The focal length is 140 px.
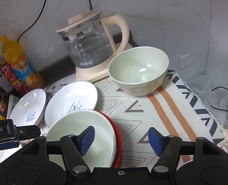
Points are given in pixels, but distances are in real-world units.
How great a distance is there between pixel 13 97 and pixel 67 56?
0.293 meters

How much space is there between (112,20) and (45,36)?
297 millimetres

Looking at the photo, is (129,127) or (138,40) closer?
(129,127)

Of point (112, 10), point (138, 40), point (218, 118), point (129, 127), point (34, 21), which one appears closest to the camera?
point (129, 127)

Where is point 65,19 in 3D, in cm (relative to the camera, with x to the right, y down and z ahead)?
(-19.0, -28.0, 45.7)

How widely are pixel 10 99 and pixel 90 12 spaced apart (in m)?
0.450

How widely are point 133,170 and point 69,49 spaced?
1.275ft

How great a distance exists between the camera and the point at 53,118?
36.8cm

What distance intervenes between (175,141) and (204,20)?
855mm

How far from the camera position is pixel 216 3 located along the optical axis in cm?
49.1

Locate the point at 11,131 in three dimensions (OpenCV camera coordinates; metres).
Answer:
(-0.110, 0.040, 0.113)

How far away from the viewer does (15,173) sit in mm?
42

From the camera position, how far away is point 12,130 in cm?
11.5

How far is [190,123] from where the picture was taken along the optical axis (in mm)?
256

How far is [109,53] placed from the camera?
0.409 metres

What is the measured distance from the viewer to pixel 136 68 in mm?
393

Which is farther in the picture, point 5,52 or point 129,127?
point 5,52

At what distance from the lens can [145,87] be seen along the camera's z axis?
29.0 centimetres

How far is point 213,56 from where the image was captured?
73.7 cm

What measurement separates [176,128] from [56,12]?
54.1 centimetres

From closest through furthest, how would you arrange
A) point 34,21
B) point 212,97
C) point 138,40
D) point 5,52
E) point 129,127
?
point 129,127, point 5,52, point 34,21, point 138,40, point 212,97

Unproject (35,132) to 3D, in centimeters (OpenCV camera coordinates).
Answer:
(-9.2, 4.5, 13.7)

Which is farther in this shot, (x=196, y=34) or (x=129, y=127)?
(x=196, y=34)
